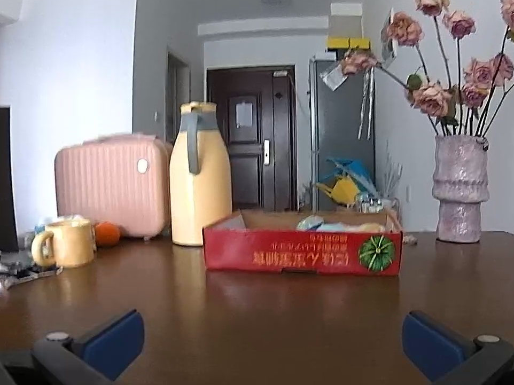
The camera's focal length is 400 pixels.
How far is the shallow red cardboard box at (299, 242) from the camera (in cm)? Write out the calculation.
Real size ≈ 32.2 cm
Opposite edges: (204, 242), (401, 243)
Size in the image = sqrt((401 - 204)^2 + (243 - 242)^2) = 197 px
Distance = focal length * real size / size in the image = 400 * 32.2 / 197 = 65.4 cm
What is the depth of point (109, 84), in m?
2.98
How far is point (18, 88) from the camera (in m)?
3.04
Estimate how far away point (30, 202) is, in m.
3.19
